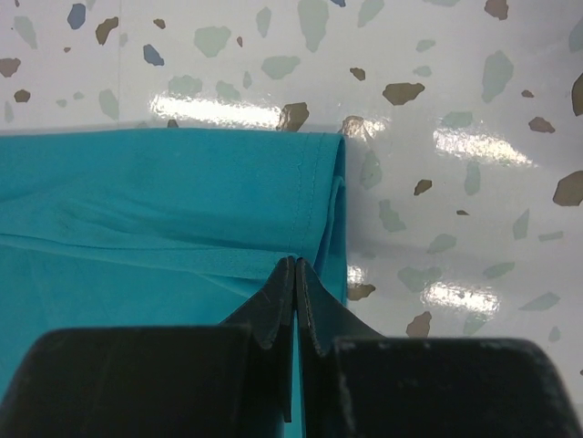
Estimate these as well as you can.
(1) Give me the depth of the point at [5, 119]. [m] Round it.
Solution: Approx. 0.24 m
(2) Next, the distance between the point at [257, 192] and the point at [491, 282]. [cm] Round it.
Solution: Approx. 13 cm
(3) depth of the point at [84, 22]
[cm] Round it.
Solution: Approx. 21 cm
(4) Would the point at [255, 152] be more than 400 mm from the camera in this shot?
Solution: No
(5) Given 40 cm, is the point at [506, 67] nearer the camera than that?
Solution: Yes
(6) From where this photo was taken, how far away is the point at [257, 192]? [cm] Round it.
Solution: Approx. 19 cm
